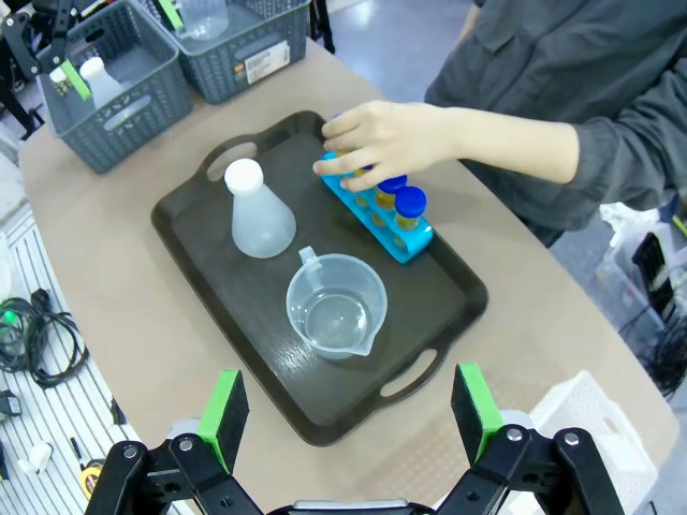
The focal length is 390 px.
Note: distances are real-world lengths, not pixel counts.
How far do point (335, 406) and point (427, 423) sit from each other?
0.113m

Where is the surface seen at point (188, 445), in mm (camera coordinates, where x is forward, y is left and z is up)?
(92, 42, -49)

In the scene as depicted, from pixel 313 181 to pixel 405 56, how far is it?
1719mm

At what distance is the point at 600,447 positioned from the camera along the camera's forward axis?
39.8cm

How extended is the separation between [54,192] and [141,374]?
1.221 feet

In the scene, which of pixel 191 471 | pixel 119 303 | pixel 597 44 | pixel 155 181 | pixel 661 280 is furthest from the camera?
pixel 661 280

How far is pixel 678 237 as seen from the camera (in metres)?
1.337

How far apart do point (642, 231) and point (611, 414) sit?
1.455 m

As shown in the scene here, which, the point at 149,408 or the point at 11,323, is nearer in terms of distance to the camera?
the point at 149,408

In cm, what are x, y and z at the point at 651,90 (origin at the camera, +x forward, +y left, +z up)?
(33.7, -37.7, 21.5)

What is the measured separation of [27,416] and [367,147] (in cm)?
76.4

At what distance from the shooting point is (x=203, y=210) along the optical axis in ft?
1.712

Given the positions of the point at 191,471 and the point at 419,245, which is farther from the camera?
the point at 419,245

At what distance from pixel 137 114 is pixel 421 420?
1.919 feet

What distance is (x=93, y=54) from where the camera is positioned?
59.4cm

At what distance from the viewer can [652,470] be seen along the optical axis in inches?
13.66

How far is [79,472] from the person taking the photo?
50.3cm

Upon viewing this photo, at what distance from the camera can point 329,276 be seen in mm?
418

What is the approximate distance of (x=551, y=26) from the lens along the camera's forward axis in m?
0.395

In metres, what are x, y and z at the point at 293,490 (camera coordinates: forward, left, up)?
(0.405, 0.060, -0.266)

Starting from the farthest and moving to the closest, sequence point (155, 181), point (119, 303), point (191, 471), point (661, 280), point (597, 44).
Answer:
1. point (661, 280)
2. point (155, 181)
3. point (119, 303)
4. point (597, 44)
5. point (191, 471)

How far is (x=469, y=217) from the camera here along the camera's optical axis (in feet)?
1.745
